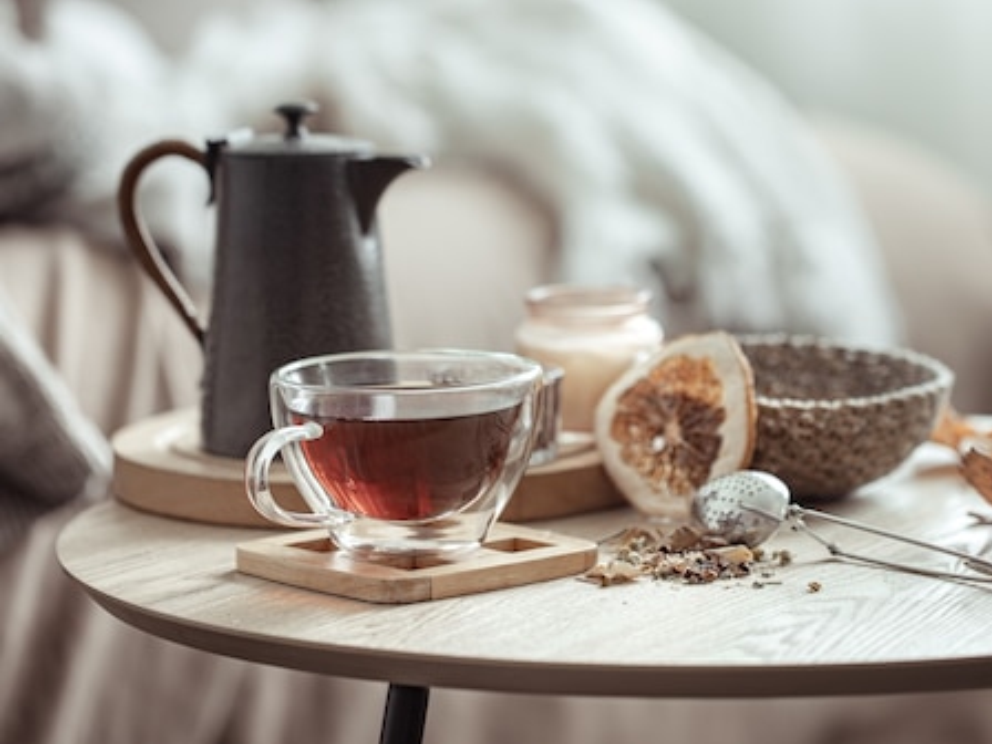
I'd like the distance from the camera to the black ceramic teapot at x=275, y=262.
Roughly 1.4 m.
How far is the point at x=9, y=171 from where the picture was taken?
Roughly 1.8 m.
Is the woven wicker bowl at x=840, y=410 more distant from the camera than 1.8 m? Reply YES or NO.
NO.
